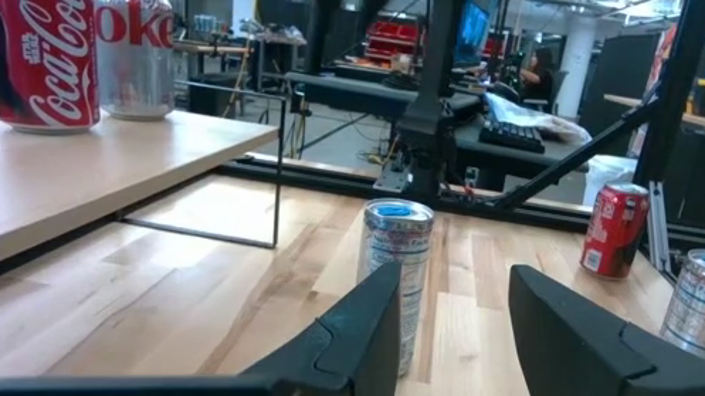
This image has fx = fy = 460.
- the silver can at (135,19) left-right offset relative to the gripper: Left 0.26 m
- forward end effector travel left to the silver can at (135,19): 0.35 m
- Tool tip up/down in camera frame to the silver can at (135,19): Up
